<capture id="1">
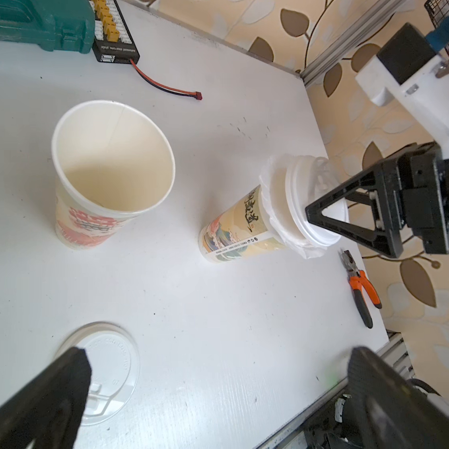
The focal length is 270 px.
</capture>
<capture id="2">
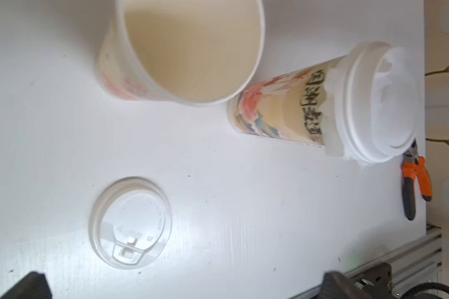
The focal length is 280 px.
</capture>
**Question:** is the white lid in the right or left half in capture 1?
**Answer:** left

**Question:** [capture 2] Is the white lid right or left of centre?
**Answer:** right

